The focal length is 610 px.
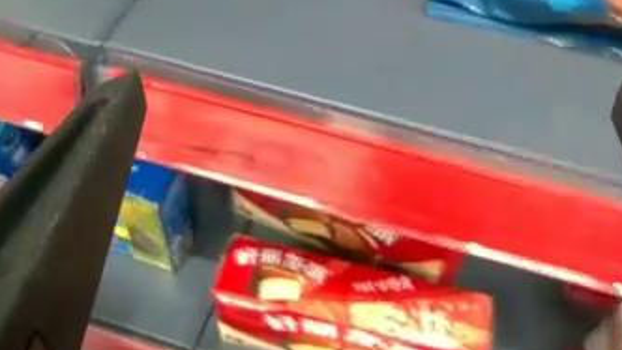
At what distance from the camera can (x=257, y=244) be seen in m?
0.55

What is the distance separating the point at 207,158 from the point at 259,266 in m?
0.27

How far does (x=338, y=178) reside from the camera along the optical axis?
26.6 centimetres

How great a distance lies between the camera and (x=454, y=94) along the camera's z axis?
0.851 feet

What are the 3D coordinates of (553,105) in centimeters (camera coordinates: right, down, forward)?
(10.4, -3.0, 25.8)

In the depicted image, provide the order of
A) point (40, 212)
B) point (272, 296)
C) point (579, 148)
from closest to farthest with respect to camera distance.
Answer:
point (40, 212) → point (579, 148) → point (272, 296)

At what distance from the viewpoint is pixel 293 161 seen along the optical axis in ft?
0.88

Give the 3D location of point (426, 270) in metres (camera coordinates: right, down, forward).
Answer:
(0.110, 0.090, 0.594)

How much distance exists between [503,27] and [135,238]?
1.485 feet

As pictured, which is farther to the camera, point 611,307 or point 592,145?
point 611,307

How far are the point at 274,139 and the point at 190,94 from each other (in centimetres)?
4.2

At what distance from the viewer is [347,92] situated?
25.8cm

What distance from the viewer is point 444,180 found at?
0.25 m

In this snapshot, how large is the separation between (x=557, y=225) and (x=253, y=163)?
13.0 cm

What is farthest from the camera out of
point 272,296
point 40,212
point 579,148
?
point 272,296

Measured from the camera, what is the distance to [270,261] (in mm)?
541

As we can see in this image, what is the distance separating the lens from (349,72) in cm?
26.5

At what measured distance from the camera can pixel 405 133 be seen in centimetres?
25.1

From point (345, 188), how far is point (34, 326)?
0.639 feet

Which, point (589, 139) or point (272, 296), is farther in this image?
point (272, 296)

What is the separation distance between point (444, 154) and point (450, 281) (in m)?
0.39

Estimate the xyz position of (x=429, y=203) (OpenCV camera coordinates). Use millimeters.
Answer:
(50, 11, 260)

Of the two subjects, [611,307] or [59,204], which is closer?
[59,204]
